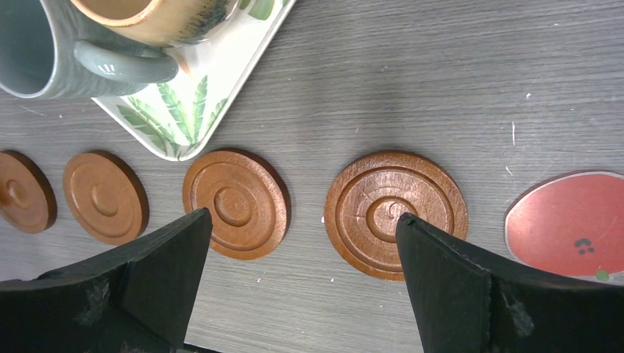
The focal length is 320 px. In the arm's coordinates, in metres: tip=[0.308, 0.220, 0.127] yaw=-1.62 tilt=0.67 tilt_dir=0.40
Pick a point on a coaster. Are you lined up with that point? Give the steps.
Coaster: at (393, 183)
Spot straight below the gripper: (349, 166)
Offset right in the picture ≈ 0.035 m
Offset up in the picture ≈ -0.011 m
Picture right, in the arm's axes = (cos(yaw), sin(yaw)) = (cos(-1.62), sin(-1.62)) = (-0.049, -0.999)
Picture up, in the arm's axes = (-sin(yaw), cos(yaw)) = (0.999, -0.049)
Move = offset right × picture right + offset up × picture up = 0.035 × (-0.049, -0.999) + (-0.011) × (0.999, -0.049) = (-0.013, -0.034) m
Target = tip + move = (0.308, 0.220) + (-0.013, -0.034) = (0.295, 0.186) m
Length of the move = √((-0.013)² + (-0.034)²) = 0.036 m
Lined up (within 0.02 m)? 0.036 ≥ 0.02, so no
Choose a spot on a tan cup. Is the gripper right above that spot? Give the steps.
Tan cup: at (159, 22)
Spot straight below the gripper: (349, 166)
Offset right in the picture ≈ -0.091 m
Offset up in the picture ≈ 0.094 m
Picture right, in the arm's axes = (cos(yaw), sin(yaw)) = (cos(-1.62), sin(-1.62)) = (-0.049, -0.999)
Picture up, in the arm's axes = (-sin(yaw), cos(yaw)) = (0.999, -0.049)
Move = offset right × picture right + offset up × picture up = -0.091 × (-0.049, -0.999) + 0.094 × (0.999, -0.049) = (0.098, 0.086) m
Target = tip + move = (0.308, 0.220) + (0.098, 0.086) = (0.406, 0.306) m
Length of the move = √(0.098² + 0.086²) = 0.130 m
Lined up (within 0.02 m)? 0.130 ≥ 0.02, so no
